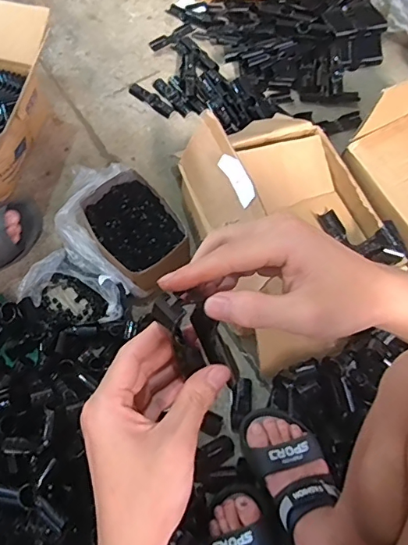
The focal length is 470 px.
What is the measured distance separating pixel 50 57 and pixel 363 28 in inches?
29.90

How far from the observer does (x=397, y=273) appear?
0.343 metres

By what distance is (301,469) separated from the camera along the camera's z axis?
29.04 inches

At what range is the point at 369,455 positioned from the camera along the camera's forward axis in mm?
528

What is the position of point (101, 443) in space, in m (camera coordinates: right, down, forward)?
(-0.066, 0.106, 0.302)

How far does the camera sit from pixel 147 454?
0.988ft

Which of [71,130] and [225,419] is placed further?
[71,130]

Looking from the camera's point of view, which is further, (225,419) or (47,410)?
(225,419)

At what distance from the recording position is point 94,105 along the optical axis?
1.072 meters

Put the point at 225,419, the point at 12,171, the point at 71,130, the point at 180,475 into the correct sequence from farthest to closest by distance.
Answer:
the point at 71,130 > the point at 12,171 > the point at 225,419 > the point at 180,475

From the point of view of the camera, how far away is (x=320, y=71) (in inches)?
43.08

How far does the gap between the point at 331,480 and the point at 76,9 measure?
4.010 ft

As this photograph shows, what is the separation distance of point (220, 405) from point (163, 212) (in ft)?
1.192

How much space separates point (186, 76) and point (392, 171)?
1.719 ft

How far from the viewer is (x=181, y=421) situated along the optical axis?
1.035ft

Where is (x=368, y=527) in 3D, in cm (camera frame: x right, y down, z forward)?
(17.1, 27.0, 56.4)

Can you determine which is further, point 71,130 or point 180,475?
point 71,130

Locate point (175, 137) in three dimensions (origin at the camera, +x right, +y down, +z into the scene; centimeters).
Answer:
(-6.8, -31.3, 106.7)

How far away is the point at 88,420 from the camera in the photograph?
12.17 inches

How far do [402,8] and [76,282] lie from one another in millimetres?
972

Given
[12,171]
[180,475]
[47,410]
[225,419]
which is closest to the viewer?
[180,475]

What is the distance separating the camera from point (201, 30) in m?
1.169

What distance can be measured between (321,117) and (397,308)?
85.1cm
